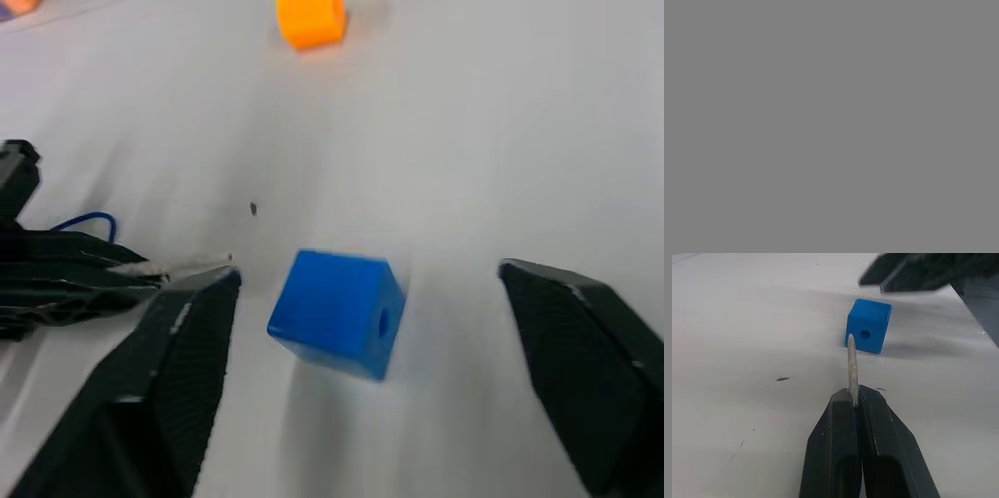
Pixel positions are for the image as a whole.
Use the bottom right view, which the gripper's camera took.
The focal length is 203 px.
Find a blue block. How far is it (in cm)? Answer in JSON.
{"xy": [869, 325], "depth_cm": 14.1}
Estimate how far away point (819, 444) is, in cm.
6.3
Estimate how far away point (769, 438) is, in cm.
9.9
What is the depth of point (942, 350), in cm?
16.2
